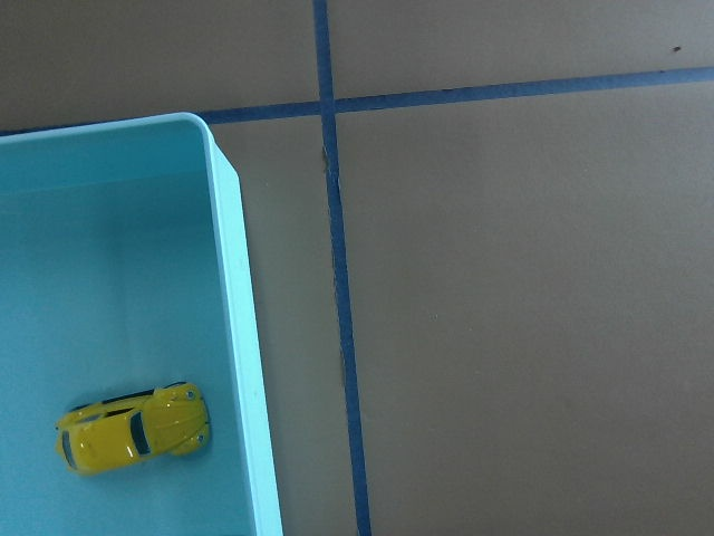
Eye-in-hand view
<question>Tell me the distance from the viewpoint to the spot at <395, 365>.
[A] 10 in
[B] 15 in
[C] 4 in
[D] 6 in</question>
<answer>[B] 15 in</answer>
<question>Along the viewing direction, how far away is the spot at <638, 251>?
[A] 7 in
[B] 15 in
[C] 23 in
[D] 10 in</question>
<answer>[B] 15 in</answer>
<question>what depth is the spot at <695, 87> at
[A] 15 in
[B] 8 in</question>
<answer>[A] 15 in</answer>
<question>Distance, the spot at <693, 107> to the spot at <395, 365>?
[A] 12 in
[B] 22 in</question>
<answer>[A] 12 in</answer>
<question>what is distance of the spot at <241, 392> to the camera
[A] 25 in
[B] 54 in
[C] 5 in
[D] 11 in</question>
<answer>[D] 11 in</answer>
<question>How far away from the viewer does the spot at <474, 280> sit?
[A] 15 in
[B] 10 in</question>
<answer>[A] 15 in</answer>
